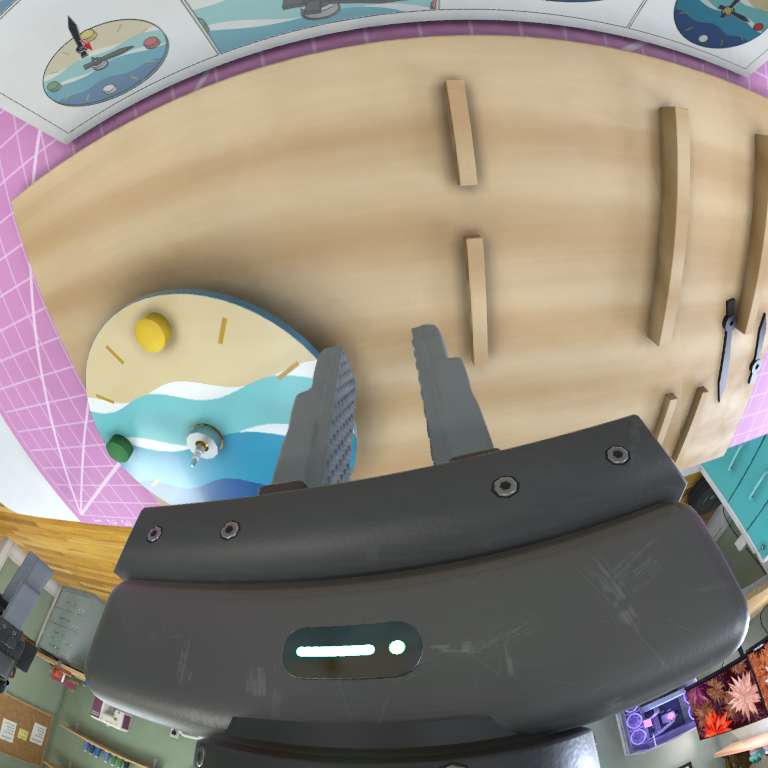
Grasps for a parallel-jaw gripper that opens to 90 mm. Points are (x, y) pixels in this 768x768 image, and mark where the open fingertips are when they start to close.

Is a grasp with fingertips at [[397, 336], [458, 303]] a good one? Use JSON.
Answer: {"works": false, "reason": "misses"}

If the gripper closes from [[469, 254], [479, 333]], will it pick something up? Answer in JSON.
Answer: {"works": false, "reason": "too_narrow"}

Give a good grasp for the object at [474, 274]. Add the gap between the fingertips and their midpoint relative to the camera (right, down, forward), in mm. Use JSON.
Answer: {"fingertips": [[446, 304], [504, 297]], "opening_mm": 31, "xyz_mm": [47, -42, 187]}

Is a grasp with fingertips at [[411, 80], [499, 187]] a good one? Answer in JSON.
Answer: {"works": false, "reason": "slips"}

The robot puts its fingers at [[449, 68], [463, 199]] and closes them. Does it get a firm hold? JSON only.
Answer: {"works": true}

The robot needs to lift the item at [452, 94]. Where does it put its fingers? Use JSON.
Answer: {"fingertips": [[424, 135], [492, 131]]}

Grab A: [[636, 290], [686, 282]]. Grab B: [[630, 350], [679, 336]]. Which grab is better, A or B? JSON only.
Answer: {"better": "A", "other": "off_balance"}

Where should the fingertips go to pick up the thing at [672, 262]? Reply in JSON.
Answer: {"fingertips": [[632, 242], [698, 248]]}

